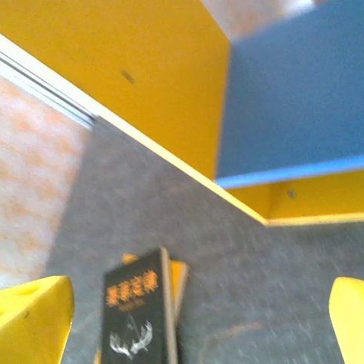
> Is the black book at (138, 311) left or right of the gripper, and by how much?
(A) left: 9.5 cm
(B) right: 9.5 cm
A
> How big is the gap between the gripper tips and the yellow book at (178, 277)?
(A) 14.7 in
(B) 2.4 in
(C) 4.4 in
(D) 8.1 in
A
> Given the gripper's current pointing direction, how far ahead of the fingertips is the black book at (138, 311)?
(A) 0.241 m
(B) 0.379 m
A
